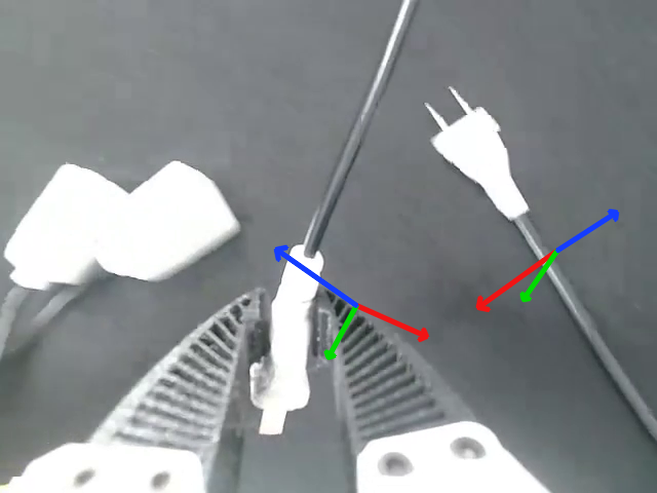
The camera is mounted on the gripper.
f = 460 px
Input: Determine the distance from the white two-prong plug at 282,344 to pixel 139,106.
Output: The real-world distance between the white two-prong plug at 282,344 and pixel 139,106 is approximately 17.5 cm.
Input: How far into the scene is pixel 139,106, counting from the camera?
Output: The z-distance from the camera to pixel 139,106 is 24.4 cm.
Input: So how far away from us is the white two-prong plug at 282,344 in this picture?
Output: The image puts the white two-prong plug at 282,344 at a depth of 12.6 cm.
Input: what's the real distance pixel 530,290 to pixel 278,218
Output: Measured point to point, pixel 530,290 and pixel 278,218 are 11.2 cm apart.
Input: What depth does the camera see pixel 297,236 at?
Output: In camera coordinates, pixel 297,236 has a depth of 21.2 cm.
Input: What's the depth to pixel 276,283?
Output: The camera is separated from pixel 276,283 by 20.8 cm.
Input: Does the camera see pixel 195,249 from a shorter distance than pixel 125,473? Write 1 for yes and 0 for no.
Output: 0
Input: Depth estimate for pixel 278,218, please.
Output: Pixel 278,218 lies at roughly 21.6 cm from the camera.
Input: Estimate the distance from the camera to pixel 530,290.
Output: Pixel 530,290 sits 19.1 cm from the camera.
